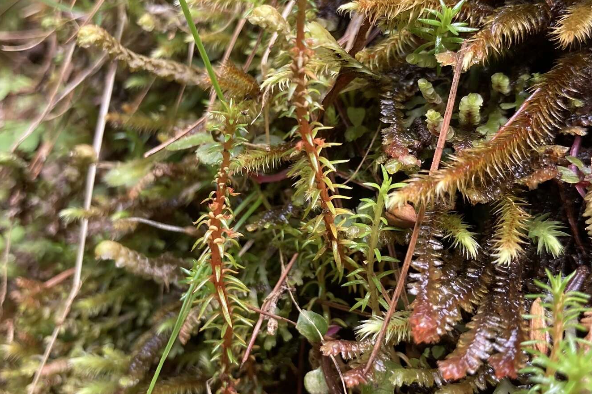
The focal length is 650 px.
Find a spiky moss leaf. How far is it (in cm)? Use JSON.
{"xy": [508, 139], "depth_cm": 8.0}
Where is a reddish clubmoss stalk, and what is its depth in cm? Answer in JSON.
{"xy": [306, 100], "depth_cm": 7.2}
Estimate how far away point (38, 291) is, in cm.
11.6
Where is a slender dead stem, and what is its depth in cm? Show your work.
Location: (419, 216)
Opposite edges: (364, 378), (461, 52)
Size in pixels = √((461 − 364)² + (378 − 52)²) = 340 px
Physical size ≈ 4.2 cm
Depth = focal length × physical size ÷ size in pixels = 650 × 4.2 ÷ 340 = 8.0 cm
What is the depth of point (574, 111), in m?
0.08
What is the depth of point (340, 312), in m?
0.09
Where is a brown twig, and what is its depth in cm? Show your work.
Location: (268, 305)
Opposite edges: (240, 365), (295, 252)
Size in pixels = √((295 − 240)² + (365 − 252)²) = 126 px
Physical size ≈ 1.7 cm
Depth = focal length × physical size ÷ size in pixels = 650 × 1.7 ÷ 126 = 8.8 cm
